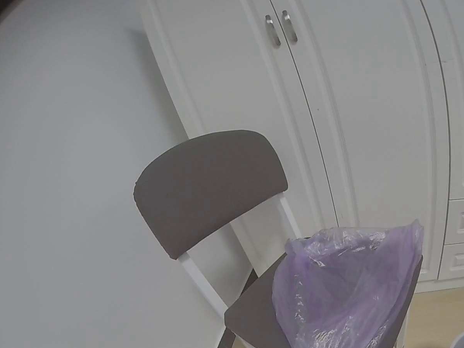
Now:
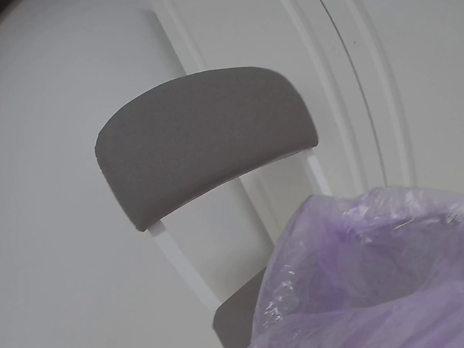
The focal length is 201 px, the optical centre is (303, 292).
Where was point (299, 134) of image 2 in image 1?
[276, 184]
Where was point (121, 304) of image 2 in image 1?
[128, 316]
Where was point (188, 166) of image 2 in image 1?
[206, 213]
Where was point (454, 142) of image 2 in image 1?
[386, 184]
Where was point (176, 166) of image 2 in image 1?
[198, 213]
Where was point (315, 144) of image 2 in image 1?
[285, 189]
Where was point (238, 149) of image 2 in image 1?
[237, 199]
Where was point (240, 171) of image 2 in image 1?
[239, 214]
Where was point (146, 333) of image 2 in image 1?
[149, 340]
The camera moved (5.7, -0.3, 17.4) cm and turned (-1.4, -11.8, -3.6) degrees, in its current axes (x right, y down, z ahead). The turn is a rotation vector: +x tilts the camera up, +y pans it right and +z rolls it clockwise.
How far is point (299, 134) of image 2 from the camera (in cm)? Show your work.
Same point in image 1: (276, 184)
Lens distortion: too large to triangulate
Depth ≈ 33.1 cm
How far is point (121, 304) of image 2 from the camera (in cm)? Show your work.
Same point in image 1: (128, 316)
Lens distortion: too large to triangulate
Depth ≈ 42.5 cm
